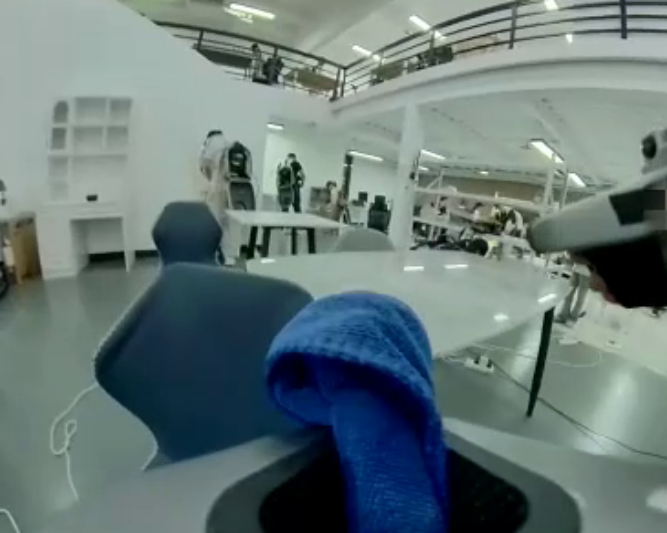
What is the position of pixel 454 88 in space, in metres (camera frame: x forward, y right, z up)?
(2.735, 1.296, 2.121)

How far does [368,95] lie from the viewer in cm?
399.6

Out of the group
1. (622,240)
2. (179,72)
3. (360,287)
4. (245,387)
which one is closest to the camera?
(622,240)

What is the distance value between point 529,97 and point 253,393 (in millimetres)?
3351

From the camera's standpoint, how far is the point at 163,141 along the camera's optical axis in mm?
2878

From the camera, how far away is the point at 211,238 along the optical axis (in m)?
1.77

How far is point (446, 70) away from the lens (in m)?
2.70

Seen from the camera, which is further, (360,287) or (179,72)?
(179,72)

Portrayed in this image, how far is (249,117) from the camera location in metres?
3.40

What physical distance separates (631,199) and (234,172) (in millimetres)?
3169

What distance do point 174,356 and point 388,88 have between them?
13.997 feet

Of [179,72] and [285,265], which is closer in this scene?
[285,265]

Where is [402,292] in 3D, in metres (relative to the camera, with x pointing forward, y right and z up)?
(0.643, 0.165, -0.063)

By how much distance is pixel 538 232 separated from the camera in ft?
0.46

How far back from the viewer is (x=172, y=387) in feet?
1.33

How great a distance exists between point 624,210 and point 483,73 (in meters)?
3.36

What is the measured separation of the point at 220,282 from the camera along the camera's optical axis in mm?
404

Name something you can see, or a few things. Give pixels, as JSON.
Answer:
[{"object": "cloth", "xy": [373, 448]}]
